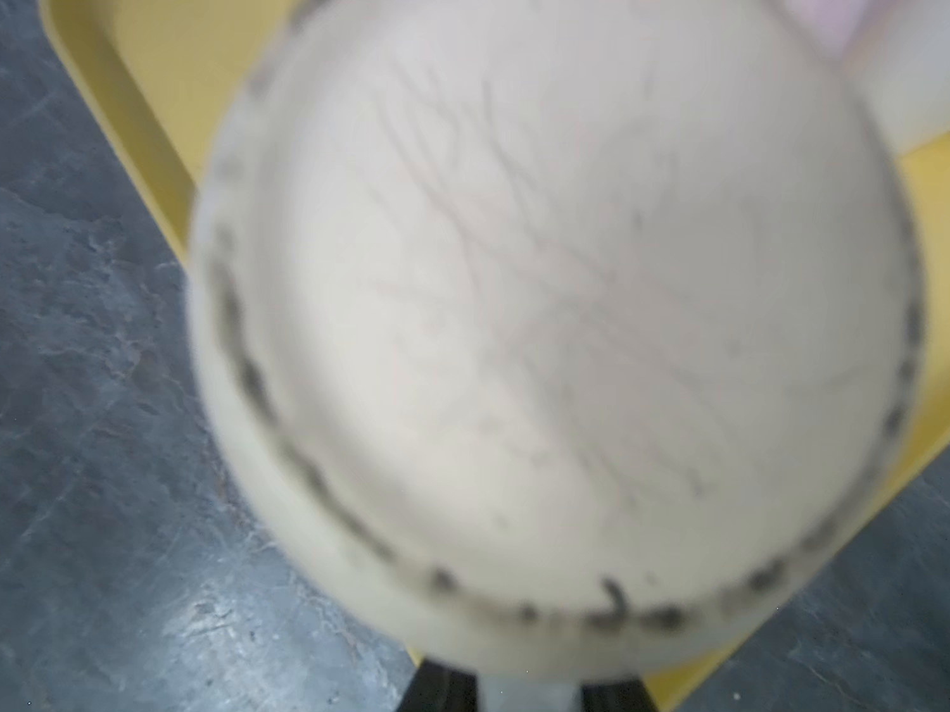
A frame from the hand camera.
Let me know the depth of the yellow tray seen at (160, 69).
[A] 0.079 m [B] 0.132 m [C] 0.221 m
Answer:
B
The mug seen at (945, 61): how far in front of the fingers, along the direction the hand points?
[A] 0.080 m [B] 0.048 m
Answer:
A
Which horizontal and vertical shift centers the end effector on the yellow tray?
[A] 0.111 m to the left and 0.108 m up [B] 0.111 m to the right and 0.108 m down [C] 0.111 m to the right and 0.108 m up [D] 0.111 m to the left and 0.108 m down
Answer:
A
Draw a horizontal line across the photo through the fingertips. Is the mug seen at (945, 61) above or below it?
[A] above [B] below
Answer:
A
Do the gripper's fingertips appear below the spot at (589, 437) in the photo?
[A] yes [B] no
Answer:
A
